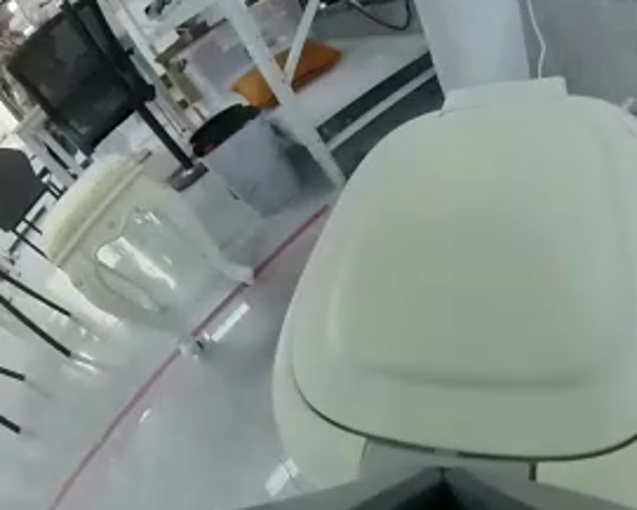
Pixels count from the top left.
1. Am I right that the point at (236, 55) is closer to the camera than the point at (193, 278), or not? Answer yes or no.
No.
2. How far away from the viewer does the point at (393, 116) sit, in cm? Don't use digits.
One hundred six centimetres.
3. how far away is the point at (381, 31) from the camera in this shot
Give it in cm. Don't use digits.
One hundred twenty-two centimetres.
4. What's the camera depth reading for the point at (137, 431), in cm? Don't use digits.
Eighty-three centimetres.
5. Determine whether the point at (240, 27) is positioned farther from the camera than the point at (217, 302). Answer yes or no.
No.
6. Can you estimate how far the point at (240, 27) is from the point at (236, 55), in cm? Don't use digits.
Eighty-five centimetres.
